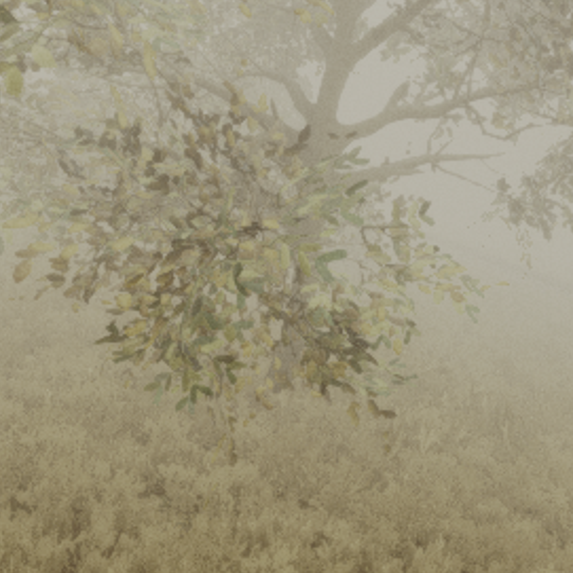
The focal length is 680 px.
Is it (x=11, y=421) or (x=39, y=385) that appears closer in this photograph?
(x=11, y=421)

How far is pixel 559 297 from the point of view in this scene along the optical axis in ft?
90.0

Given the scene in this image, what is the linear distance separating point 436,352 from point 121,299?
10.2m

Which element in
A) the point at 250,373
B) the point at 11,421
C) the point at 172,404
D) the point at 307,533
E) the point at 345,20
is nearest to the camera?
the point at 307,533

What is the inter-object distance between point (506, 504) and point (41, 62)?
7328 millimetres

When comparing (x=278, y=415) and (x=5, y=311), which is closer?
(x=278, y=415)

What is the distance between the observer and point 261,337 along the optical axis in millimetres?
5655

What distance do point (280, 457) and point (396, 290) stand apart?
3021mm

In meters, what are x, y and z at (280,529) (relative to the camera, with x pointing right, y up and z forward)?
(0.00, -2.37, 6.86)

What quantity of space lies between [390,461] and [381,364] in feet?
7.02

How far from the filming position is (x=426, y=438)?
9.06 metres

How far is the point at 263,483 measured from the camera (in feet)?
24.9

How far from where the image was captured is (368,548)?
21.9 ft

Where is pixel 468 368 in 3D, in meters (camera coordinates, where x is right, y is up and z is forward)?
(3.98, -1.77, 14.23)

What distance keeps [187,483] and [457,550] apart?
9.66ft

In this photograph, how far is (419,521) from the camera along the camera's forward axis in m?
6.94

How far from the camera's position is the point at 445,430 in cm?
948

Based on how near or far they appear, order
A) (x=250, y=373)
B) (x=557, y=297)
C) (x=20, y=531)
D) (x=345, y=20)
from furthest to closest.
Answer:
(x=557, y=297), (x=250, y=373), (x=345, y=20), (x=20, y=531)

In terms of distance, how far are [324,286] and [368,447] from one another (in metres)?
3.45

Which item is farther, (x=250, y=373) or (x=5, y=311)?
(x=5, y=311)

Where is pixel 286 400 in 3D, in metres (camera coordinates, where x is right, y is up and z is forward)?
(0.08, -1.57, 9.61)

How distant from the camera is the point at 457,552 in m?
7.04
